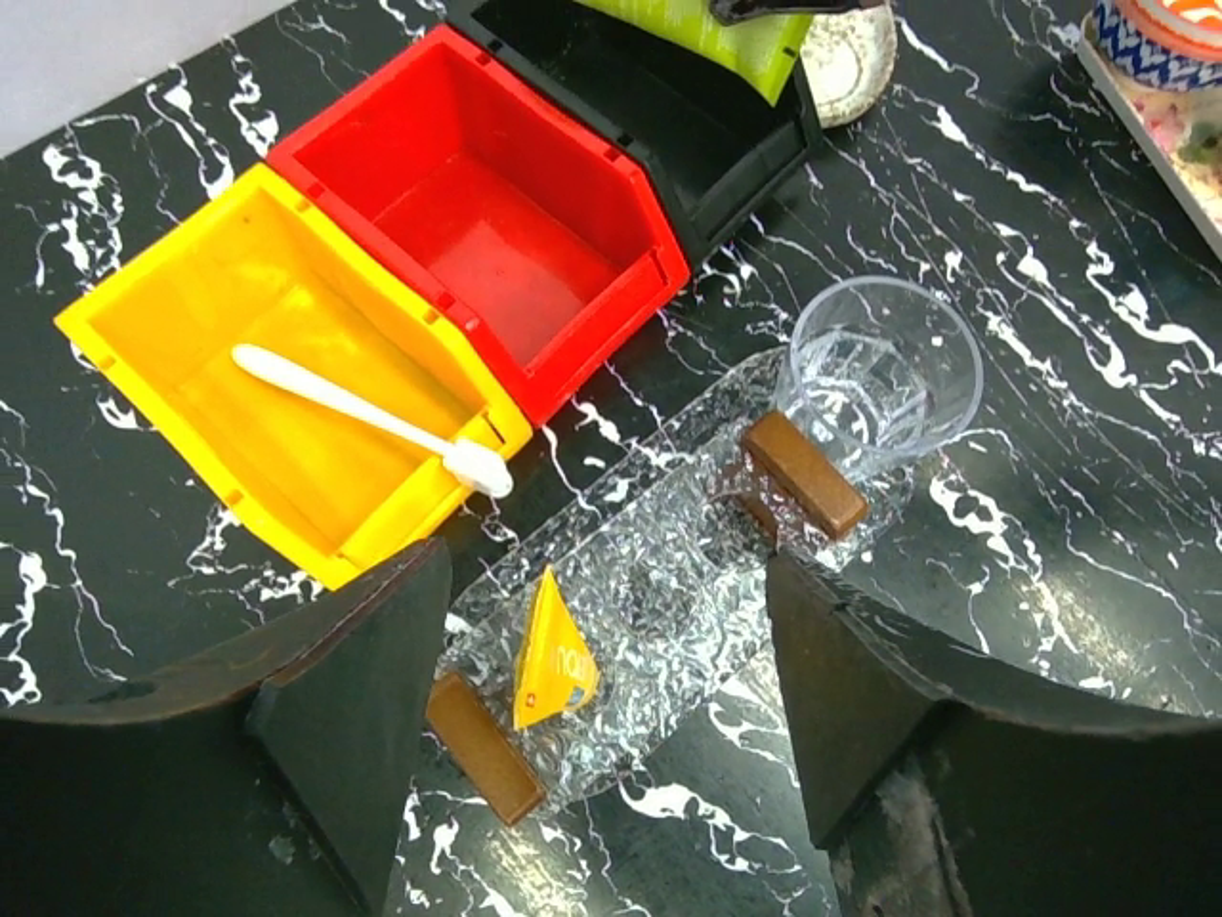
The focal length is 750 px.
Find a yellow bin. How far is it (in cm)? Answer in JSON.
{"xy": [260, 272], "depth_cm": 39.2}
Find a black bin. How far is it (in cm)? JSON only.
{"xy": [715, 148], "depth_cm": 45.8}
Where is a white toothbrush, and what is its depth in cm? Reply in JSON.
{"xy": [472, 463], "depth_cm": 33.7}
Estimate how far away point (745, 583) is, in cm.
30.8
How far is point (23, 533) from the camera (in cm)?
37.7
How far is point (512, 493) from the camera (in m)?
0.391
